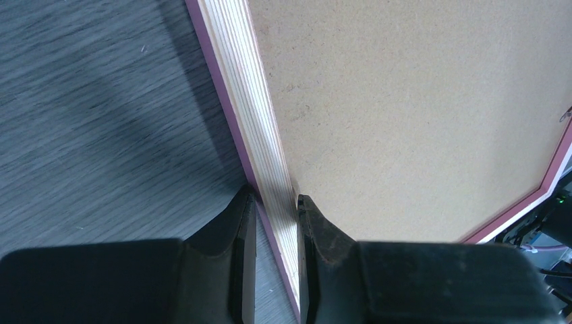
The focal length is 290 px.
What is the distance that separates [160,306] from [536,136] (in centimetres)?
36.6

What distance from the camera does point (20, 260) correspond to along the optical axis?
0.106 ft

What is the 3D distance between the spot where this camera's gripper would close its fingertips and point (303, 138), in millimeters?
33

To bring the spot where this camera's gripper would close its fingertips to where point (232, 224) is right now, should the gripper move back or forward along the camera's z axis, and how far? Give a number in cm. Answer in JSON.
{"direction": "back", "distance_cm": 5.1}

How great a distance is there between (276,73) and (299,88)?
0.046 ft

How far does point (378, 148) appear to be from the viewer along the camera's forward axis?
182mm

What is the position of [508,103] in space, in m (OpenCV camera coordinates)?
(0.179, -0.047, 0.232)

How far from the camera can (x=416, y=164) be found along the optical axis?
21.0 cm

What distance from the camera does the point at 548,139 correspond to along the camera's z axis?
0.305 m

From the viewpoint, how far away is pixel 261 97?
121mm

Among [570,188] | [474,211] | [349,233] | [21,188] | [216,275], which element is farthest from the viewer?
[570,188]

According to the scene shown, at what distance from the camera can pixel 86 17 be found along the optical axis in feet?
0.294

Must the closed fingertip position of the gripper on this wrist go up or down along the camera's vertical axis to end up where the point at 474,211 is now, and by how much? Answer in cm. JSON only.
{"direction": "down", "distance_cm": 3.3}

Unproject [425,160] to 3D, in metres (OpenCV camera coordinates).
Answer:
(0.103, -0.002, 0.213)

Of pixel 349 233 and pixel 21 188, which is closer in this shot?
pixel 21 188

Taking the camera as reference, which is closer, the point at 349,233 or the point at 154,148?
the point at 154,148

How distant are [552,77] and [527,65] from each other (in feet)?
0.169

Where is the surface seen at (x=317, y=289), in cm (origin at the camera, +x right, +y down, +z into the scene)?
(0.9, 3.4, 7.9)

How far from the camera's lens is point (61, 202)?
4.39 inches

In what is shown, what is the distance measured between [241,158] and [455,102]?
0.154 meters

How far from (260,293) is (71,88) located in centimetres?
16.3

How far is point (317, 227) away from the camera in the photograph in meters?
0.096

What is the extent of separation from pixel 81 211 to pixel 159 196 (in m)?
0.029

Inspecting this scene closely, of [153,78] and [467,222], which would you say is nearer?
[153,78]

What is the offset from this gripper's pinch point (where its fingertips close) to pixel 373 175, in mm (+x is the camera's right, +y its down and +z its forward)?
(61, -10, 42)

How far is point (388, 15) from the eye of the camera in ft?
0.456

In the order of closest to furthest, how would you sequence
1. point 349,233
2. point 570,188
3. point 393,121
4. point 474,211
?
point 393,121 → point 349,233 → point 474,211 → point 570,188
